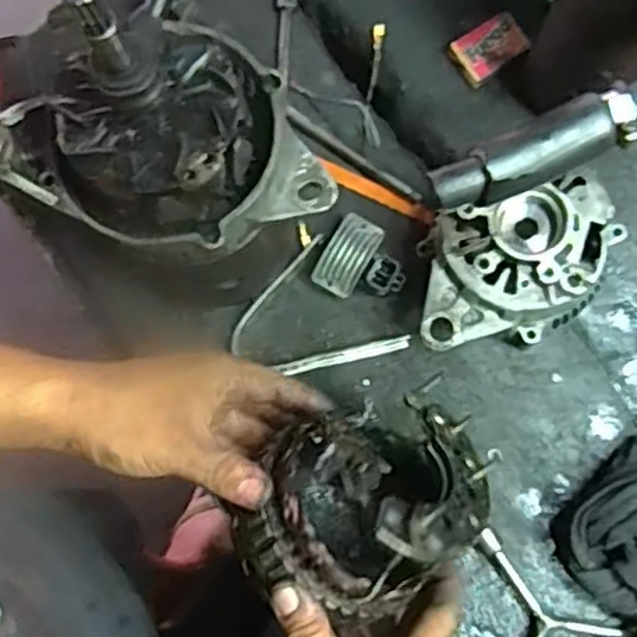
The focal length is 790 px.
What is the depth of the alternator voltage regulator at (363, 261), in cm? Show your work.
Edge pixels: (326, 239), (403, 286)
Actual size ≈ 6.8 cm
Apparent size = √((403 − 326)² + (286 − 239)²) = 90 px
Depth = focal length × actual size / apparent size = 790 × 6.8 / 90 = 59.7 cm
